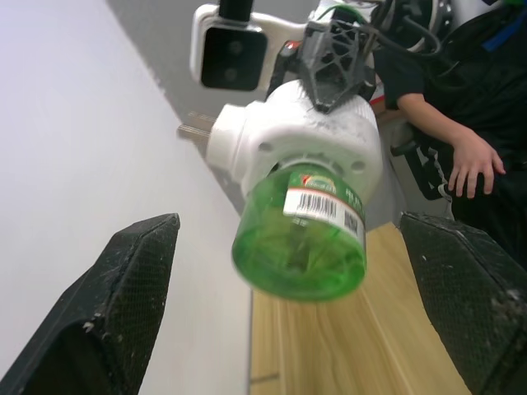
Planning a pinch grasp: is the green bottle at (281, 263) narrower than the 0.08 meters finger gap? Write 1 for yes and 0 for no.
1

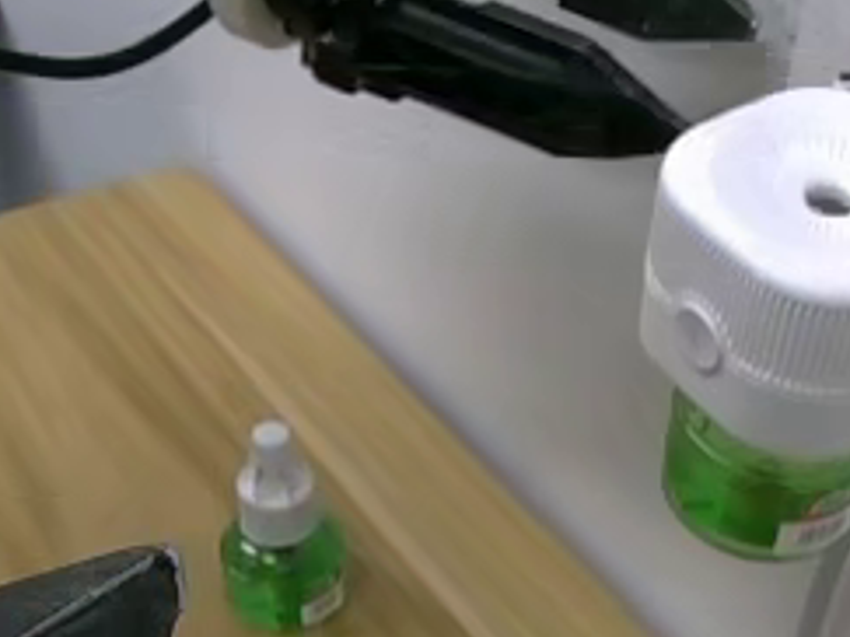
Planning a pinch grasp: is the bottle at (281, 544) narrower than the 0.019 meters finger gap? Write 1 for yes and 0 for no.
0

